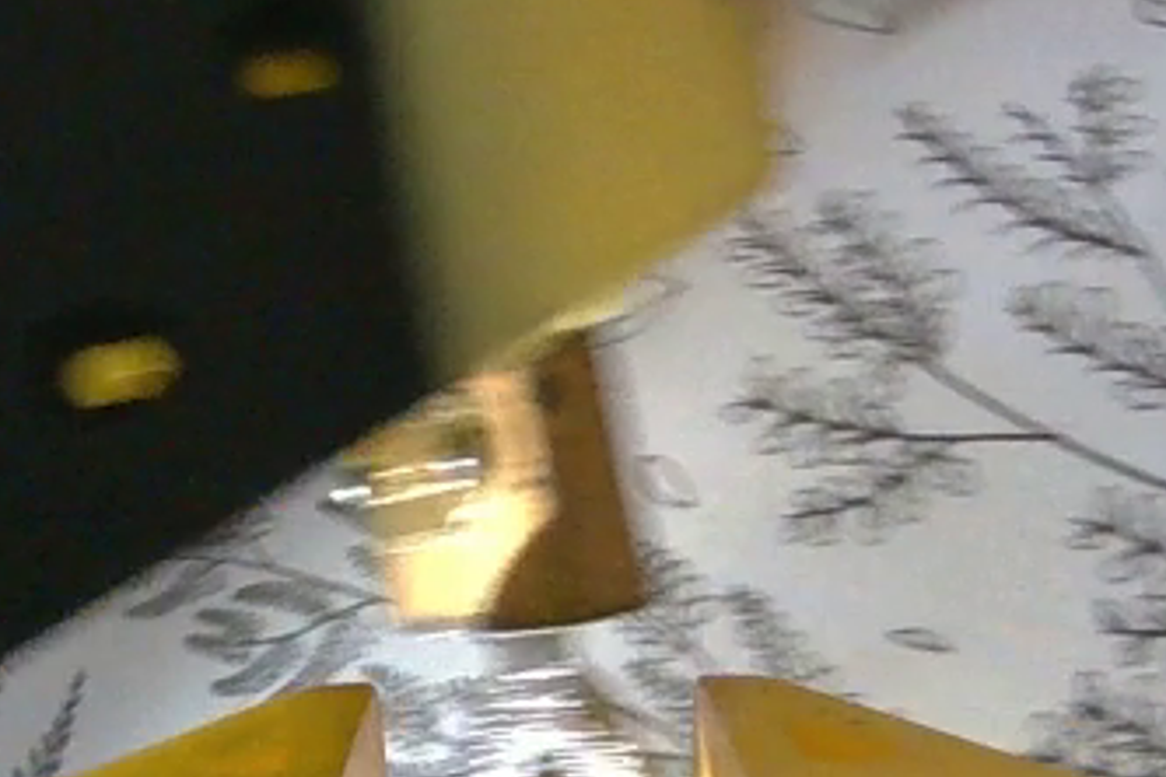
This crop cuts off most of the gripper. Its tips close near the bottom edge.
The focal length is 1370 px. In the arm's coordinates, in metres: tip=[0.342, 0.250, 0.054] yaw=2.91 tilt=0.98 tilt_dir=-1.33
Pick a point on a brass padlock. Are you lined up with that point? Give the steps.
Brass padlock: at (505, 491)
Spot straight below the gripper: (538, 750)
Error right in the picture ≈ 0.005 m, ignoring height (the point only appears left of the landing spot because of the viewpoint)
Error up in the picture ≈ 0.015 m
Picture right, in the arm's axes = (cos(yaw), sin(yaw)) = (cos(2.91), sin(2.91)) = (-0.973, 0.230)
Picture up, in the arm's axes = (-sin(yaw), cos(yaw)) = (-0.230, -0.973)
Move = error right × picture right + error up × picture up = 0.005 × (-0.973, 0.230) + 0.015 × (-0.230, -0.973) = (-0.008, -0.013) m
Goal = tip + move = (0.342, 0.250) + (-0.008, -0.013) = (0.334, 0.237) m
Distance to move = √((-0.008)² + (-0.013)²) = 0.015 m
Lined up (within 0.02 m)? 0.015 < 0.02, so yes
